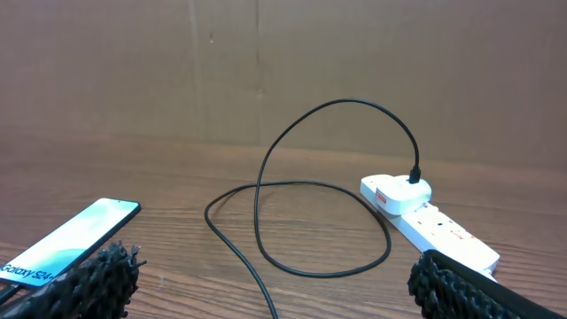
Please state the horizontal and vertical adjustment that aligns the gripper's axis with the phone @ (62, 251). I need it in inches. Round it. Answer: 10 inches left, 7 inches down
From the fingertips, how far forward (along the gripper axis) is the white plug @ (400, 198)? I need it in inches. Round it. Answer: 10 inches
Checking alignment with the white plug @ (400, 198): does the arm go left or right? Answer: Right
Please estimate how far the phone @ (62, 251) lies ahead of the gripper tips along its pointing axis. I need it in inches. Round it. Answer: 8 inches
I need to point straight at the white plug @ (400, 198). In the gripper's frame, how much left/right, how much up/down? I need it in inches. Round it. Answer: 6 inches right, 5 inches down
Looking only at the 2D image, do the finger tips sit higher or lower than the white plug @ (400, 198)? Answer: Lower
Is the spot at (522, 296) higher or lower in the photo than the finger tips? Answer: Lower
